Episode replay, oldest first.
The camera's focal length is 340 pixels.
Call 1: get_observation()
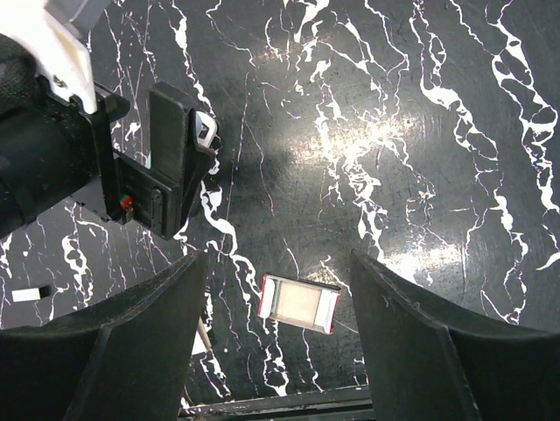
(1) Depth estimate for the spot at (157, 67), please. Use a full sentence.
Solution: The range from the camera to the spot at (157, 67) is 32.8 centimeters.
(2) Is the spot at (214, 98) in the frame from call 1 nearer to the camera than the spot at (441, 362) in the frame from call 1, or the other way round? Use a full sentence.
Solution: In the comparison between the spot at (441, 362) in the frame from call 1 and the spot at (214, 98) in the frame from call 1, the closer to the camera is the spot at (441, 362) in the frame from call 1.
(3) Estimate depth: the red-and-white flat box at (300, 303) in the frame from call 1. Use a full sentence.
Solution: From the lens, the red-and-white flat box at (300, 303) in the frame from call 1 is about 31.5 centimeters away.
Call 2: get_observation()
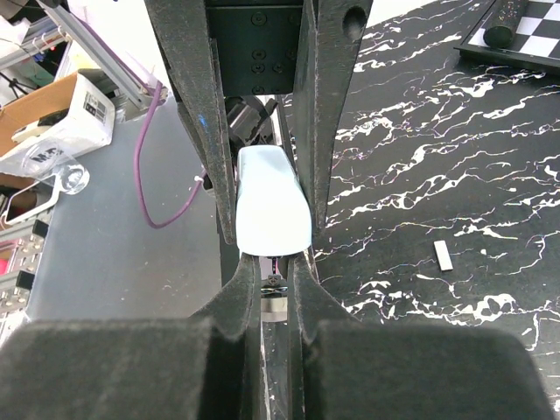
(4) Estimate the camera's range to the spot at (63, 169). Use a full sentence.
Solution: Seen from the camera, the spot at (63, 169) lies at a depth of 71.9 centimeters.
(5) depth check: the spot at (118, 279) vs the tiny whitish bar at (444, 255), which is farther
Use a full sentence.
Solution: Of the spot at (118, 279) and the tiny whitish bar at (444, 255), the more distant from the viewpoint is the spot at (118, 279).
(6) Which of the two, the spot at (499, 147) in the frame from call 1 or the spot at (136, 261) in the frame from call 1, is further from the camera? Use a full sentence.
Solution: Seen from the camera, of the spot at (499, 147) in the frame from call 1 and the spot at (136, 261) in the frame from call 1 the further one is the spot at (136, 261) in the frame from call 1.
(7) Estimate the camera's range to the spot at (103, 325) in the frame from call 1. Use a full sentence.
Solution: Looking through the camera, the spot at (103, 325) in the frame from call 1 is about 6.9 centimeters away.
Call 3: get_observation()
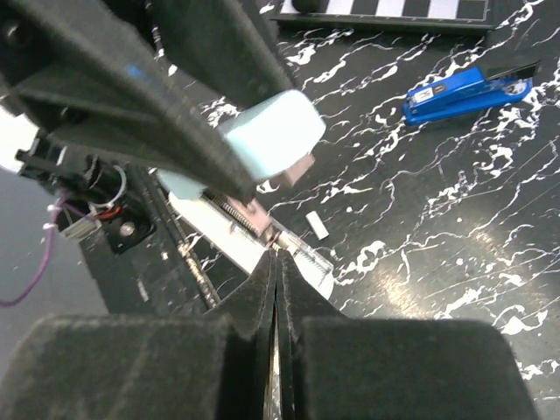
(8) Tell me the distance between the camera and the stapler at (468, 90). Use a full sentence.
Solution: The z-distance from the camera to the stapler at (468, 90) is 40.2 centimeters.
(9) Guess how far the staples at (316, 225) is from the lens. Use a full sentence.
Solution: The camera sees the staples at (316, 225) at a depth of 42.1 centimeters.
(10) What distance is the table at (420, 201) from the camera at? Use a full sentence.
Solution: From the look of it, the table at (420, 201) is 41.0 centimeters from the camera.
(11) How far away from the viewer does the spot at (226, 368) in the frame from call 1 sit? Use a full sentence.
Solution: The depth of the spot at (226, 368) in the frame from call 1 is 33.9 centimeters.
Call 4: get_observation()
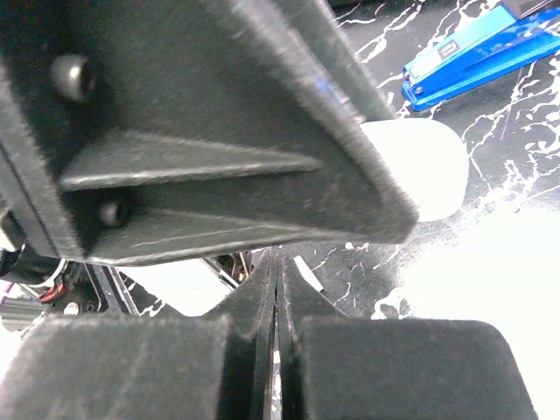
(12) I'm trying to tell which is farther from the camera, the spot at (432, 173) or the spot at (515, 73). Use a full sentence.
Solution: Between the spot at (515, 73) and the spot at (432, 173), the one that lies farther from the camera is the spot at (515, 73).
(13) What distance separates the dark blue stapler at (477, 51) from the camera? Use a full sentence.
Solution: The picture puts the dark blue stapler at (477, 51) at a depth of 27.1 centimeters.
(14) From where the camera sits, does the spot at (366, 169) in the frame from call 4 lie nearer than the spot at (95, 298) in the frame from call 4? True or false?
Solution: True
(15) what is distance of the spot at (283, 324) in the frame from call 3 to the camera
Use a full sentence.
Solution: The spot at (283, 324) in the frame from call 3 lies at roughly 7.4 centimeters from the camera.
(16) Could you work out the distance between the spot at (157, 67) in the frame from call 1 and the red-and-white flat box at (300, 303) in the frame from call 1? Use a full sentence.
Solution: distance from the spot at (157, 67) in the frame from call 1 to the red-and-white flat box at (300, 303) in the frame from call 1 is roughly 26.3 centimeters
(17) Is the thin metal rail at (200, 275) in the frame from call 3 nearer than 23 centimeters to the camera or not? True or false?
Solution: False
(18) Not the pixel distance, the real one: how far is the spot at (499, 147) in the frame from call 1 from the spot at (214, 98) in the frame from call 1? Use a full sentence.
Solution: Measured in 3D, the distance from the spot at (499, 147) in the frame from call 1 to the spot at (214, 98) in the frame from call 1 is 24.8 centimeters.
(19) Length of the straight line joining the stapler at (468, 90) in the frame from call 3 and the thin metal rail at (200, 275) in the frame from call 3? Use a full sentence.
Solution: The actual distance between the stapler at (468, 90) in the frame from call 3 and the thin metal rail at (200, 275) in the frame from call 3 is close to 39.8 centimeters.
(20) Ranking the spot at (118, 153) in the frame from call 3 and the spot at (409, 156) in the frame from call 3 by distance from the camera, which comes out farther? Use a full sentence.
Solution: When the spot at (118, 153) in the frame from call 3 and the spot at (409, 156) in the frame from call 3 are compared by camera distance, the farther is the spot at (409, 156) in the frame from call 3.
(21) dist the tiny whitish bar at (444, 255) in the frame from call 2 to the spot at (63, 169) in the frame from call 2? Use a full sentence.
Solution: The tiny whitish bar at (444, 255) in the frame from call 2 and the spot at (63, 169) in the frame from call 2 sit about 73.9 centimeters from each other.
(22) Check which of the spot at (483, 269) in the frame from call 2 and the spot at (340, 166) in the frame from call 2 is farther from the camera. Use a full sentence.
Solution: Between the spot at (483, 269) in the frame from call 2 and the spot at (340, 166) in the frame from call 2, the object deeper in the scene is the spot at (340, 166) in the frame from call 2.
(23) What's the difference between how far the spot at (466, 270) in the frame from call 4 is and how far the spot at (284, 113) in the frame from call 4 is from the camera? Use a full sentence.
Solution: Along the depth axis, the spot at (466, 270) in the frame from call 4 lies beyond the spot at (284, 113) in the frame from call 4 by 18.9 centimeters.
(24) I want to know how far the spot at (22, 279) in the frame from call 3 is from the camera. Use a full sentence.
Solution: The spot at (22, 279) in the frame from call 3 lies at roughly 49.5 centimeters from the camera.
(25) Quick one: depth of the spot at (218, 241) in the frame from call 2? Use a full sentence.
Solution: From where the picture was taken, the spot at (218, 241) in the frame from call 2 is about 52.5 centimeters away.
